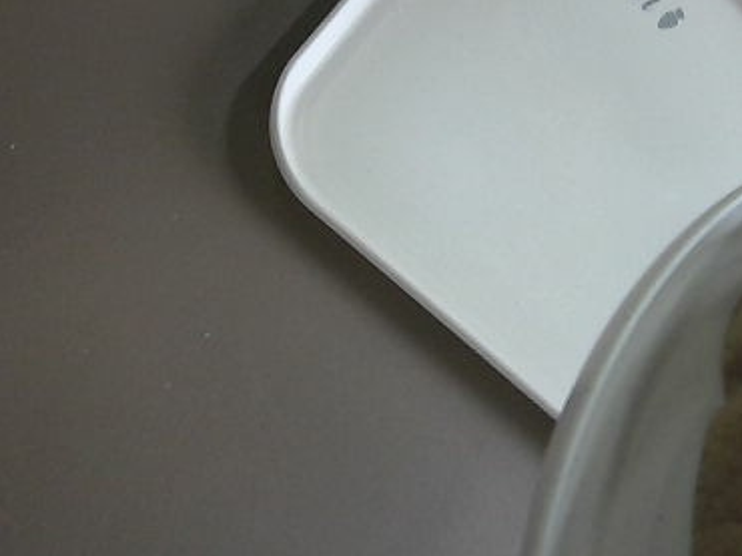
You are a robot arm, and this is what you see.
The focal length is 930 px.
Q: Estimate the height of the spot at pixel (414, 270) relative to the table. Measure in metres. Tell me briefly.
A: Its height is 0.000 m.
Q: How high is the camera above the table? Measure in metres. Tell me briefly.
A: The camera is at 0.287 m.
